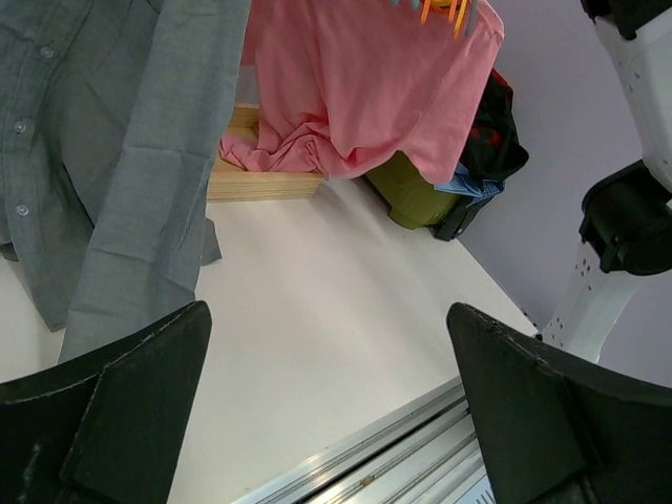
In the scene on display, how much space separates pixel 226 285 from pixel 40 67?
0.319 m

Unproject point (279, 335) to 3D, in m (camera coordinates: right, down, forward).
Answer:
(-0.077, 0.106, 0.547)

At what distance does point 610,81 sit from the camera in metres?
0.764

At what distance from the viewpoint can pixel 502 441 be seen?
104 mm

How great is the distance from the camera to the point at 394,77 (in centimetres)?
61.5

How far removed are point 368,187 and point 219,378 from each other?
23.42 inches

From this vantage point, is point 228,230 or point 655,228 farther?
point 228,230

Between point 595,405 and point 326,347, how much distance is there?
0.516 meters

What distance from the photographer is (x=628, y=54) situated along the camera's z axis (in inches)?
11.50

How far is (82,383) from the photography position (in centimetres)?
7.4

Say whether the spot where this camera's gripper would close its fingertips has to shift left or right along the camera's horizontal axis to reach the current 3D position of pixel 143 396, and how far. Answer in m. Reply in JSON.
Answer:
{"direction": "left", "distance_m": 0.044}

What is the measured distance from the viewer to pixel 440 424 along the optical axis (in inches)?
22.25

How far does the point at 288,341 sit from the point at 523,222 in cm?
64.2

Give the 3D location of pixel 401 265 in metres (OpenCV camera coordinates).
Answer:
(0.123, 0.018, 0.790)

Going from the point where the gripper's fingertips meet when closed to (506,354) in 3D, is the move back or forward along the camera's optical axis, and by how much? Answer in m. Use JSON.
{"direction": "back", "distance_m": 0.048}

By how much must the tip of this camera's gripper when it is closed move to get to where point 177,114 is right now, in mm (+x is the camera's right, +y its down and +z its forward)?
(-128, -134, 182)

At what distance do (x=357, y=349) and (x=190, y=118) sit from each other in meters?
0.389

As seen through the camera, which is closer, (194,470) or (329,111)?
(194,470)

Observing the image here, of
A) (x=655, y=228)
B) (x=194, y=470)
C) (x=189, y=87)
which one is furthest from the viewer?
(x=194, y=470)

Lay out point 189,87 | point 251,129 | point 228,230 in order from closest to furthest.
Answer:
1. point 189,87
2. point 228,230
3. point 251,129

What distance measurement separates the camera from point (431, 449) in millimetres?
530

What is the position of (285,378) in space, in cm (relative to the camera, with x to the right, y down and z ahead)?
(-6.5, 15.2, 50.6)

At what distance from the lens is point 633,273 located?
1.272 feet

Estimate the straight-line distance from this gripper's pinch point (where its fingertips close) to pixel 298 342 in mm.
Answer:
419

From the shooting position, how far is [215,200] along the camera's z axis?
2.186ft

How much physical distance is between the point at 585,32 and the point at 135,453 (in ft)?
3.256
